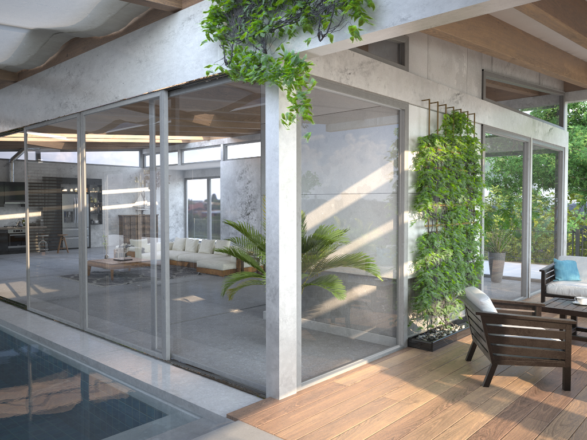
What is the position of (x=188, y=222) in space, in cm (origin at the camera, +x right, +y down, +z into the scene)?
(-102, 3, 497)

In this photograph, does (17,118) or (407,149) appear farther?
(17,118)

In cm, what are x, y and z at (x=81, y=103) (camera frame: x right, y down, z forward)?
(-261, -143, 624)

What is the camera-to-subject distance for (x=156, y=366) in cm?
499

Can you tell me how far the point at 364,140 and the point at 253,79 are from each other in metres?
1.56

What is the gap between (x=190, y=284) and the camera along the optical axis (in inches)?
196

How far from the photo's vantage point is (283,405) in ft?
13.0

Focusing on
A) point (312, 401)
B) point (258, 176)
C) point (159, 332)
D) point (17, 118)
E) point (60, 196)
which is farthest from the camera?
point (17, 118)

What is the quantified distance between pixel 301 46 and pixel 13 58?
4830mm

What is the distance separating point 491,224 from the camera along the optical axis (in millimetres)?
7345

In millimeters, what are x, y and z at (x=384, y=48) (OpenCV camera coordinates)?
(933, -1752, 5188)

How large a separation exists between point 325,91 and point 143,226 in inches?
93.9

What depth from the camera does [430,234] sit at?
5.56m

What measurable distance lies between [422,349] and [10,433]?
12.7ft

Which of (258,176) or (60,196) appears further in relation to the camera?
(60,196)

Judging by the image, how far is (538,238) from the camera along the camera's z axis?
8926 millimetres

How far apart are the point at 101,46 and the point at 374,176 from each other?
3.49 meters

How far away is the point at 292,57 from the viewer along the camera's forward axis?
368 cm

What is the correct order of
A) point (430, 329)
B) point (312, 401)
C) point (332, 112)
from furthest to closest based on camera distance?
point (430, 329), point (332, 112), point (312, 401)

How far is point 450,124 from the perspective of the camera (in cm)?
616

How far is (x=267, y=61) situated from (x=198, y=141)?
1170mm

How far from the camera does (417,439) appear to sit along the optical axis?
3376mm

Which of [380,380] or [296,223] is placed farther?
[380,380]
